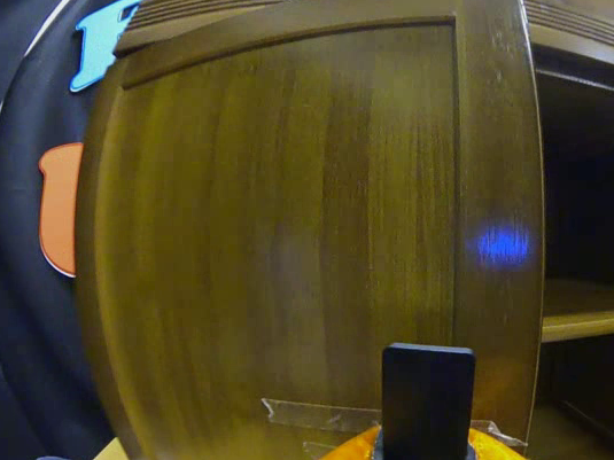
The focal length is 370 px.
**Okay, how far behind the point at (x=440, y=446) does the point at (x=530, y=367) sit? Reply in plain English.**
It's 2.4 cm deeper.

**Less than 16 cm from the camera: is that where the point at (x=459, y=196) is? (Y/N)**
Y

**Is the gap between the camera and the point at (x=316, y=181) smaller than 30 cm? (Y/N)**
Y

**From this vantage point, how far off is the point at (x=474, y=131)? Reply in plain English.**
Maybe 12.8 cm.

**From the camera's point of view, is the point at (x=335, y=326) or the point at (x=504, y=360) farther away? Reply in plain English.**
It would be the point at (x=335, y=326).

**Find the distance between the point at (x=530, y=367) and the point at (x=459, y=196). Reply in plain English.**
approx 8.3 cm

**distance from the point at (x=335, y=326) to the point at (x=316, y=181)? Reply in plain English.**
Looks like 6.6 cm.

